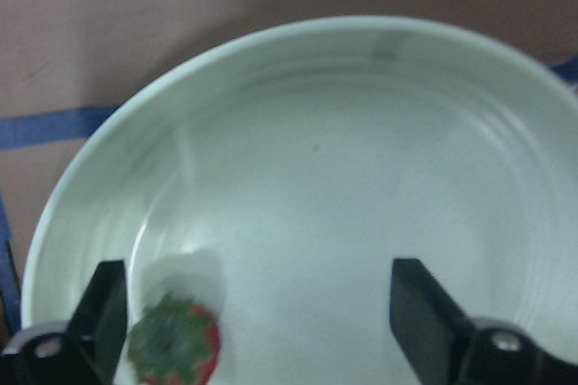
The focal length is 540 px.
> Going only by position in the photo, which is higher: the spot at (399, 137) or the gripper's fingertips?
The spot at (399, 137)
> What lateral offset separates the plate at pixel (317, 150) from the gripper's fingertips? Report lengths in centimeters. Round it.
Right: 2 cm
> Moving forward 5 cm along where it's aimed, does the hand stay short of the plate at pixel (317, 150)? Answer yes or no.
No
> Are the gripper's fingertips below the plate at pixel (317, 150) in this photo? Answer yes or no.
Yes
